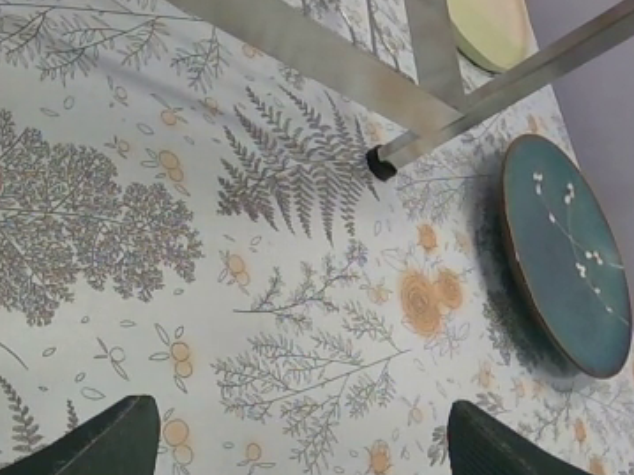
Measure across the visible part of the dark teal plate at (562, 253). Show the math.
Real size ≈ 21.2 cm
Edge pixels: (517, 140), (611, 374)
Apparent size = sqrt((611 - 517)^2 + (374 - 140)^2) = 252 px
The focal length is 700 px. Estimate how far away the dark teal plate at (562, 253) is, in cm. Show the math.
Distance from the camera = focal length * real size / apparent size = 700 * 21.2 / 252 = 58.9 cm
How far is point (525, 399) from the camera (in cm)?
51.7
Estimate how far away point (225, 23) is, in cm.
31.0
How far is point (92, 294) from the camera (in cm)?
28.6
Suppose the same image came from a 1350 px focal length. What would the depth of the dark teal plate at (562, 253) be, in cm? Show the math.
Distance from the camera = focal length * real size / apparent size = 1350 * 21.2 / 252 = 113.6 cm
